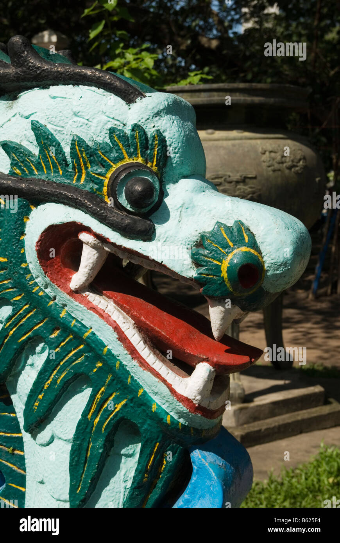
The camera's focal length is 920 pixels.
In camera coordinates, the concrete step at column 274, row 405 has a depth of 4.32 m.
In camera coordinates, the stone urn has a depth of 4.02 m.
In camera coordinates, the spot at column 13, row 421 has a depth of 2.13 m.
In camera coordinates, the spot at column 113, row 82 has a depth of 1.98 m.
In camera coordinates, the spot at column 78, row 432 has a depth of 2.03 m.
